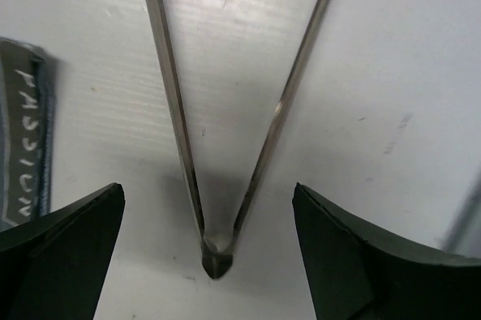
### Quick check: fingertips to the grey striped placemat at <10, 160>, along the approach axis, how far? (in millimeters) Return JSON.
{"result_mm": 30}

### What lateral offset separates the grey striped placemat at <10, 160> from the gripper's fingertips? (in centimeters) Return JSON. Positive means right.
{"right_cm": -11.5}

